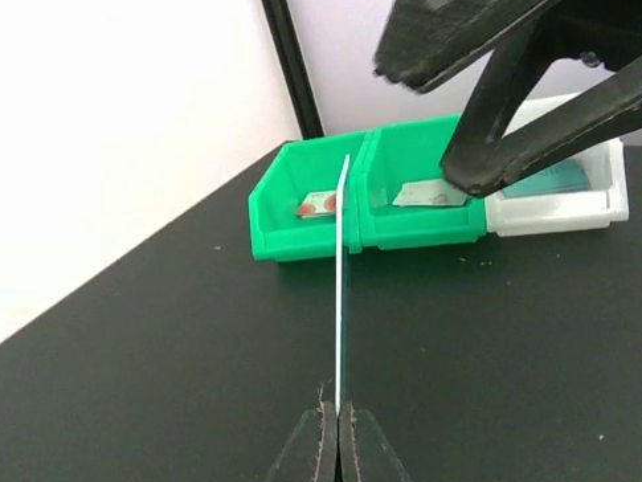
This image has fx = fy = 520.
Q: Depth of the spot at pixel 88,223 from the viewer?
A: 67.3 cm
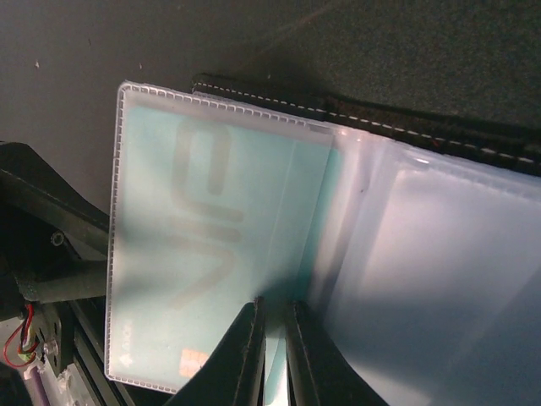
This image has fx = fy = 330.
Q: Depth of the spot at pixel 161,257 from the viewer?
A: 10.4 cm
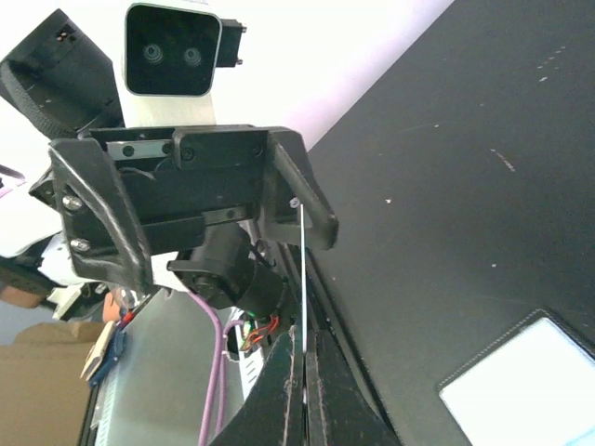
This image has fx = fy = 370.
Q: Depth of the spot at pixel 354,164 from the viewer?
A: 53.2 cm
